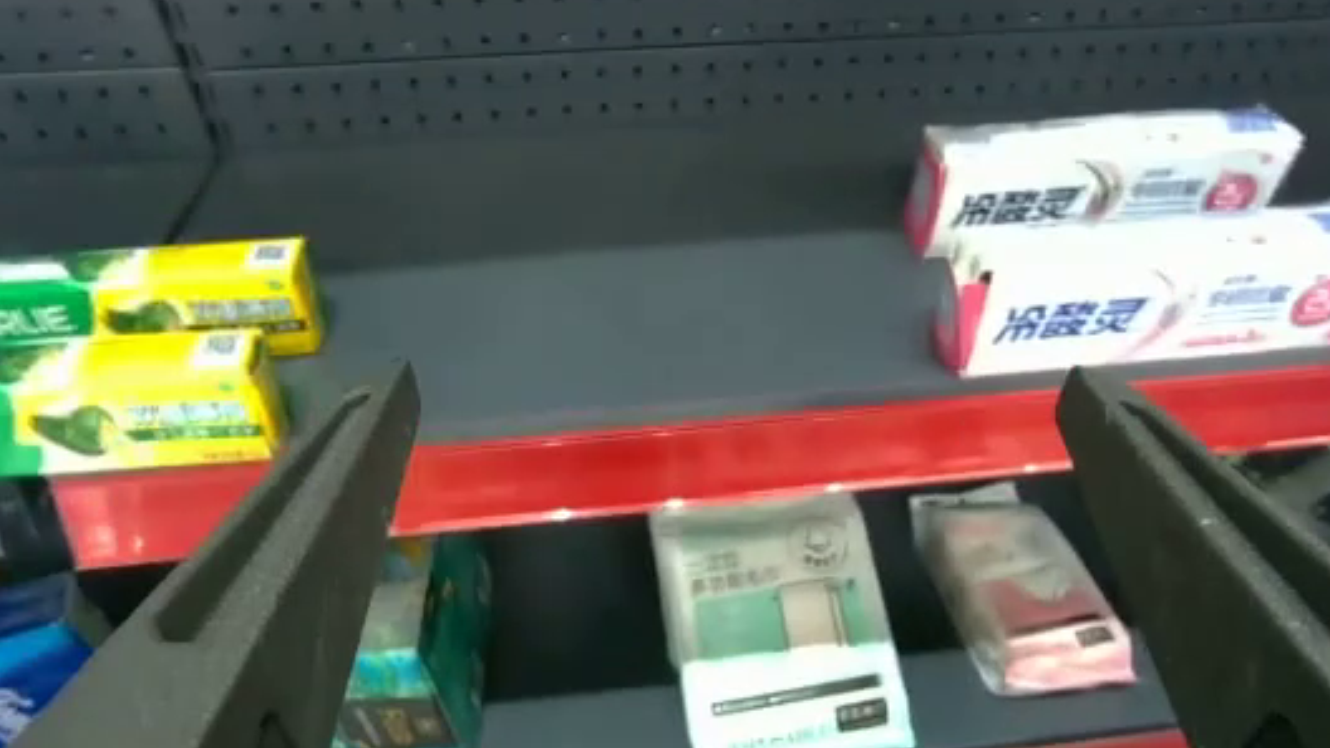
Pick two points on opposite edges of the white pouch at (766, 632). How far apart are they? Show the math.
True span ≈ 17.8 cm
Edge pixels: (669, 652), (886, 609)
Span in the image = √((886 - 669)² + (652 - 609)²) = 221 px
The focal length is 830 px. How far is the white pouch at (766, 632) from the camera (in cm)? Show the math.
Distance = focal length · true span / span in the image = 830 · 17.8 / 221 = 66.9 cm
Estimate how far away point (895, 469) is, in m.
0.377
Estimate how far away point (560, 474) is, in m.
0.357
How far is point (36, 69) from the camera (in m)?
0.496
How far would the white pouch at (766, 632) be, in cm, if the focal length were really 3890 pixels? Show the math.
Distance = focal length · true span / span in the image = 3890 · 17.8 / 221 = 313.3 cm
